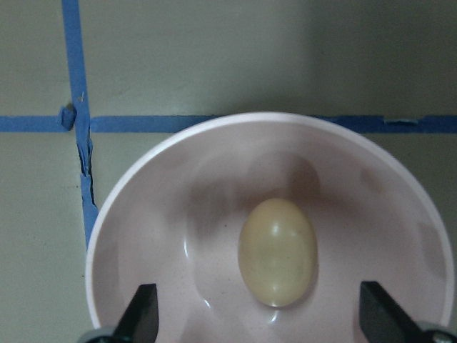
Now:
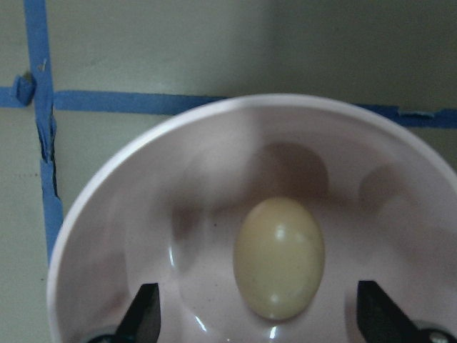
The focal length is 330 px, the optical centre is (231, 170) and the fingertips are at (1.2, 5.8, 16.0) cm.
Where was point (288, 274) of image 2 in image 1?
[283, 264]
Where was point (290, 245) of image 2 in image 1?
[285, 239]
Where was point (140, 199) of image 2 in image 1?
[158, 202]
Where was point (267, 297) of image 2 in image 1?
[267, 286]
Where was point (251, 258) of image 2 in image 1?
[252, 251]
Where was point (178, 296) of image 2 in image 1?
[194, 287]
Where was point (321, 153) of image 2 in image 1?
[310, 159]
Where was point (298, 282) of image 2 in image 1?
[292, 272]
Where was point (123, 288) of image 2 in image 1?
[146, 278]
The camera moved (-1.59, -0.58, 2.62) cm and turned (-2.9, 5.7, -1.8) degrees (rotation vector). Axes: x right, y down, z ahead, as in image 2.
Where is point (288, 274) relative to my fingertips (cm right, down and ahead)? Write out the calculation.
Same point in image 1: (283, 264)
Lens distortion: small
Without the rotation = (283, 264) rotated by (2.9, -5.7, 1.8) degrees = (247, 246)
Shift in x = 247 - 288 = -41 px
Pixels from centre = 247 - 231 = 16 px
Depth = (focal length × move right - pixels from centre × move ahead) / shift = (330 × (-1.59) - 16 × 2.62) / (-41) = (-524.7 - 41.92) / (-41) = -566.62 / (-41) = 13.8 cm
Right of the camera = (x - centre x) × depth / focal length = (288 - 231) × 13.8 / 330 = 2.4 cm
Down from the camera = (y - centre y) × depth / focal length = (274 - 170) × 13.8 / 330 = 4.3 cm
Offset = (right, down, depth) - fingertips = (2.4, 4.3, 13.8) - (1.2, 5.8, 16.0) = (1.2, -1.5, -2.2) cm
Between the fingers? maybe
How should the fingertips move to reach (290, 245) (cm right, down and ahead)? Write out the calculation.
Same point in image 1: (285, 239)
Lens distortion: small
Without the rotation = (285, 239) rotated by (2.9, -5.7, 1.8) degrees = (249, 222)
Shift in x = 249 - 290 = -41 px
Pixels from centre = 249 - 231 = 18 px
Depth = (focal length × move right - pixels from centre × move ahead) / shift = (330 × (-1.59) - 18 × 2.62) / (-41) = (-524.7 - 47.16) / (-41) = -571.86 / (-41) = 13.9 cm
Right of the camera = (x - centre x) × depth / focal length = (290 - 231) × 13.9 / 330 = 2.5 cm
Down from the camera = (y - centre y) × depth / focal length = (245 - 170) × 13.9 / 330 = 3.2 cm
Offset = (right, down, depth) - fingertips = (2.5, 3.2, 13.9) - (1.2, 5.8, 16.0) = (1.3, -2.6, -2.1) cm
Between the fingers? no
